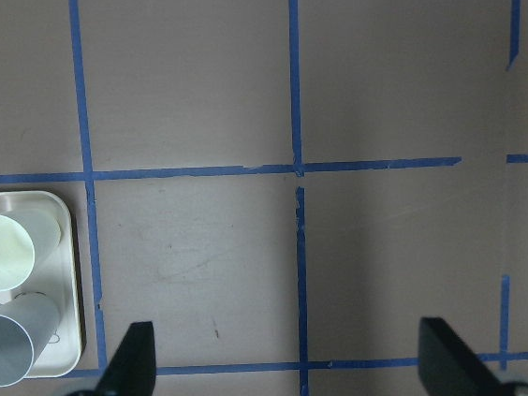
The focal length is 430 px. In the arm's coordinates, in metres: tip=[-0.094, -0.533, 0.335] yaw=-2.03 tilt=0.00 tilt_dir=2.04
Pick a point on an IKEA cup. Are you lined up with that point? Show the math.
IKEA cup: pixel (3, 342)
Spot straight below the gripper: (262, 191)
Gap right in the image ≈ -0.278 m
Gap up in the image ≈ -0.153 m
Image right, in the arm's axes = (cos(yaw), sin(yaw)) = (cos(-2.03), sin(-2.03)) = (-0.443, -0.896)
Image up, in the arm's axes = (-sin(yaw), cos(yaw)) = (0.896, -0.443)
Move = gap right × image right + gap up × image up = -0.278 × (-0.443, -0.896) + (-0.153) × (0.896, -0.443) = (-0.014, 0.317) m
Goal = tip + move = (-0.094, -0.533) + (-0.014, 0.317) = (-0.108, -0.216) m
Distance to move = √((-0.014)² + 0.317²) = 0.317 m
Lined up (within 0.02 m)? 0.317 ≥ 0.02, so no
